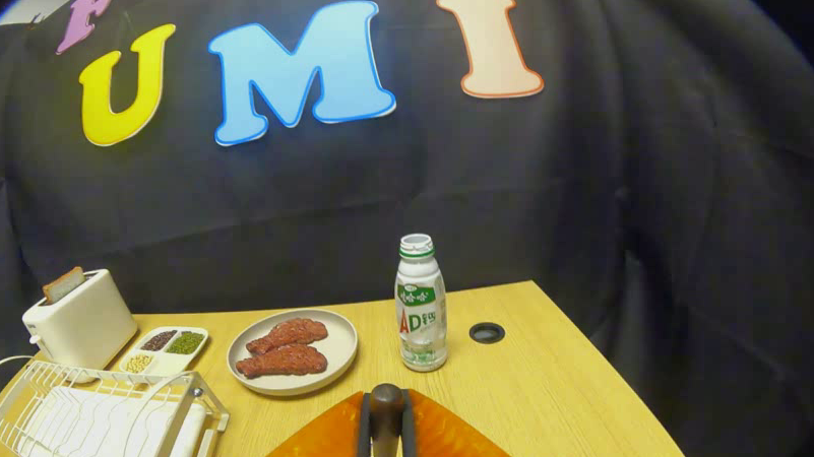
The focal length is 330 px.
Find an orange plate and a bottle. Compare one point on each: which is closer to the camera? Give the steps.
Orange plate: pixel (328, 448), depth: about 8.8 cm
Bottle: pixel (421, 303), depth: about 38.2 cm
Compare the depths: 8.8 < 38.2
Answer: orange plate
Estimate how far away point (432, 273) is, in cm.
37.5
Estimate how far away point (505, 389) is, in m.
0.38
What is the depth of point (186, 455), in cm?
26.5
